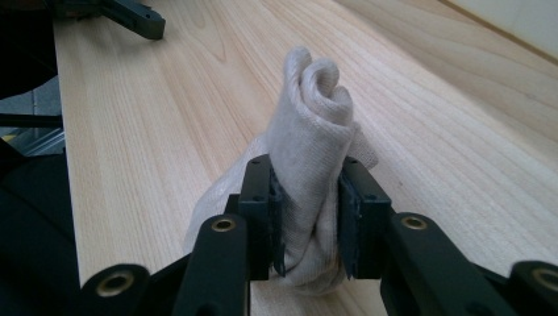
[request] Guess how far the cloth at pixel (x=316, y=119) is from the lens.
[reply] 75 mm, roughly.
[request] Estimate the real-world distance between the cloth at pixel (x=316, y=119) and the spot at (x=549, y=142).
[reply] I'd say 115 mm.
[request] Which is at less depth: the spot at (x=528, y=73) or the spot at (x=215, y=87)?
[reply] The nearer one is the spot at (x=528, y=73).
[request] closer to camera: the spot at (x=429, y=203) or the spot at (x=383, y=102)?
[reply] The spot at (x=429, y=203) is closer.
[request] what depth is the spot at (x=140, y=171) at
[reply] The spot at (x=140, y=171) sits about 171 mm away.
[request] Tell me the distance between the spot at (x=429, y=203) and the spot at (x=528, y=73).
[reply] Roughly 85 mm.
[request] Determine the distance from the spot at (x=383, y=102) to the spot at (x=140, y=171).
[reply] approx 145 mm
